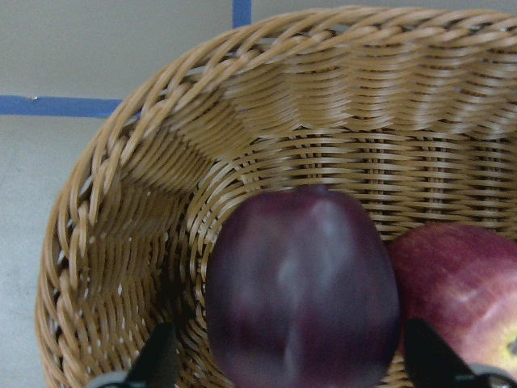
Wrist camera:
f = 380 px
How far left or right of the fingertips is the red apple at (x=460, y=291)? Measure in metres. right: 0.067
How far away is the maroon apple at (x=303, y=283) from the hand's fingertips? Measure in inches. 1.4
